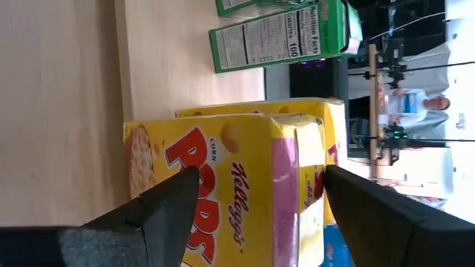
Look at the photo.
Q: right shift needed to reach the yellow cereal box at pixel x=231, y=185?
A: no
